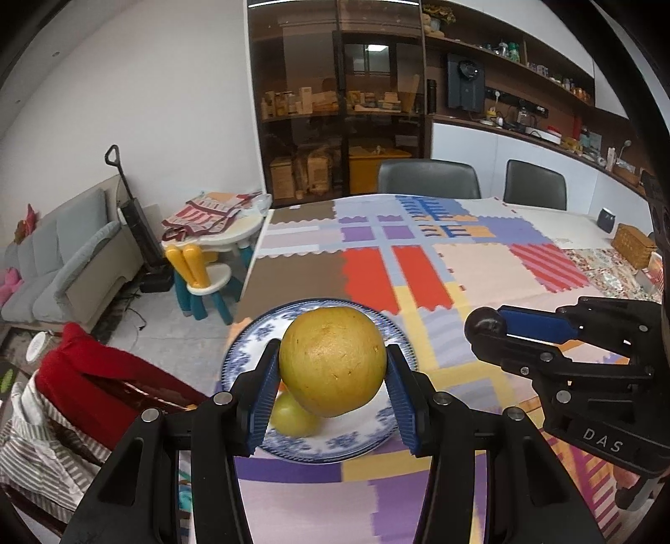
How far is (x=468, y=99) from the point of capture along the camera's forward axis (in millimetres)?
1105

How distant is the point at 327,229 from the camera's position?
550 millimetres

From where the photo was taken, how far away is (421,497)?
15.9cm

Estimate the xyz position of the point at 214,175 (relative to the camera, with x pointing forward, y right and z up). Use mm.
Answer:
(1426, -755, 701)

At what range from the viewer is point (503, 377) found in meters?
0.24

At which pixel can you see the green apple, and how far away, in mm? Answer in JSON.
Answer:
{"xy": [293, 414], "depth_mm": 193}

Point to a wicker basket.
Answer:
[635,245]

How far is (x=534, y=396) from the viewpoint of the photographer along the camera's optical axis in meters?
0.21

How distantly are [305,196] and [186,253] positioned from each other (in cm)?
69.6

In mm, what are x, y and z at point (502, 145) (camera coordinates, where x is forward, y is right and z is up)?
(986, 892, 729)

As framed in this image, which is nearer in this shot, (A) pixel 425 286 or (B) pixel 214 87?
(A) pixel 425 286

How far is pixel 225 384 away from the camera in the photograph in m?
0.25

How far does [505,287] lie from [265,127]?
1.21 m

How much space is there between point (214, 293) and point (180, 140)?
1.02 metres

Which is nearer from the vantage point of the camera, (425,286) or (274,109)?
(425,286)

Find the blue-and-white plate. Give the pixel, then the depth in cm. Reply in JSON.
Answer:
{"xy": [364, 446], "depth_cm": 19.5}

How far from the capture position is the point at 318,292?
38.9 centimetres

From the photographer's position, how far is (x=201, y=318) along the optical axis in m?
1.35

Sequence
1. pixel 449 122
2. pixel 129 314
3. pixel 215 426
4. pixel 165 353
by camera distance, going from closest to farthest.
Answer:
pixel 215 426 < pixel 449 122 < pixel 165 353 < pixel 129 314

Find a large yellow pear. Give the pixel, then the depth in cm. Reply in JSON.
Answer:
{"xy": [332, 361], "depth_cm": 9.4}

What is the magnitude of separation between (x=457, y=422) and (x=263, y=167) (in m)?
1.32
